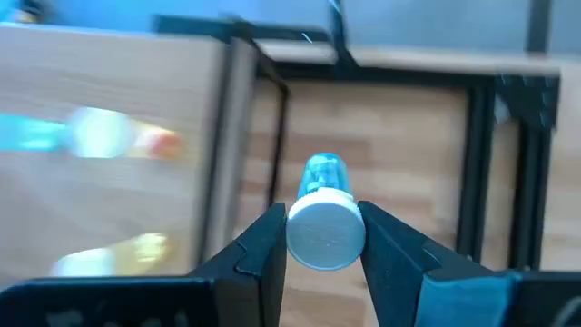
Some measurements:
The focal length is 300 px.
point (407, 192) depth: 332 mm
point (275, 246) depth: 74 mm
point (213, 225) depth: 205 mm
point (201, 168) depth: 207 mm
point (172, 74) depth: 212 mm
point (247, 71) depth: 205 mm
